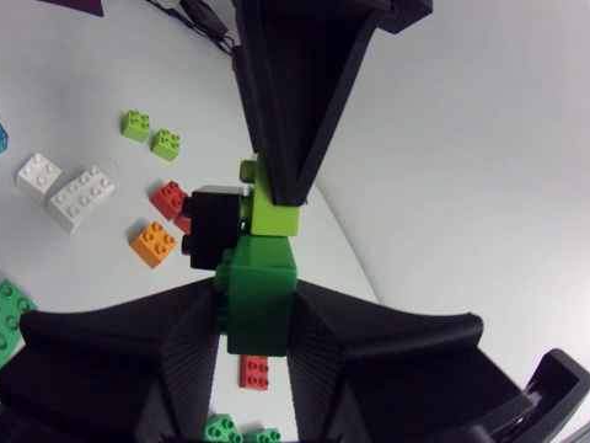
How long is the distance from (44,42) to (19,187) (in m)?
0.260

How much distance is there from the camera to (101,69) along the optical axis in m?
0.287

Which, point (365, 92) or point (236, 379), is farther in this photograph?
point (365, 92)

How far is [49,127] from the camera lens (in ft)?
0.624

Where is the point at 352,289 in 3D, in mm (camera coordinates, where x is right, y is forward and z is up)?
(125, 583, -146)

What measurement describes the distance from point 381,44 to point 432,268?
60.0 cm

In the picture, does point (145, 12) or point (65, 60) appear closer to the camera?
point (65, 60)

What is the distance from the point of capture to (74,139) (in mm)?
213

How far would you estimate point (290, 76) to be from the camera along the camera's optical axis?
8.3 centimetres

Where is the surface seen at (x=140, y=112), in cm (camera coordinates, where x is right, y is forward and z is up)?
(-20.9, 32.2, 15.0)

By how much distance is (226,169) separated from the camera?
0.429 m

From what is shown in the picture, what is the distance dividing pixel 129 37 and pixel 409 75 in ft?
2.167

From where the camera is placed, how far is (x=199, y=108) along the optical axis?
0.458 metres

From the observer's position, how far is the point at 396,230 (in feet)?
2.223

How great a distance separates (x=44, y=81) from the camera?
0.196m

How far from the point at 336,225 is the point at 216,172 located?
38.7cm

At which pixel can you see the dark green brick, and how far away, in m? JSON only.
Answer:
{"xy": [257, 286], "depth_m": 0.077}

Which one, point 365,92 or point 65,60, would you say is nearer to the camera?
point 65,60
